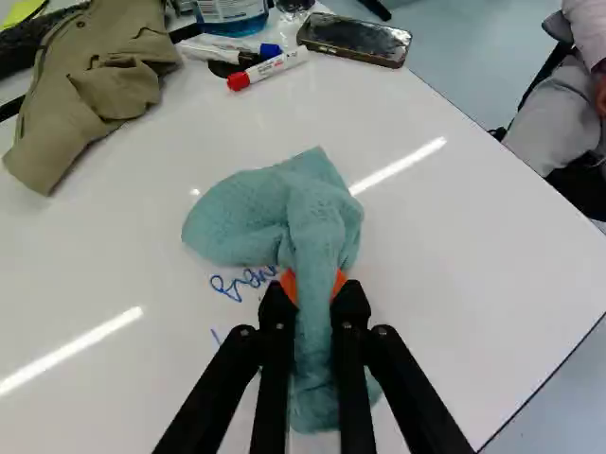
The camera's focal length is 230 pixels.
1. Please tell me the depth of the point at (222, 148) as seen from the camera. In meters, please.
0.267 metres
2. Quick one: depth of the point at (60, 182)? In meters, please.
0.252 metres
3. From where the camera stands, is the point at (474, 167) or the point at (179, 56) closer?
the point at (474, 167)
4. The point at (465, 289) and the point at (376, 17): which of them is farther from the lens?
the point at (376, 17)
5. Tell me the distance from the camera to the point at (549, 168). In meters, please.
0.575 metres
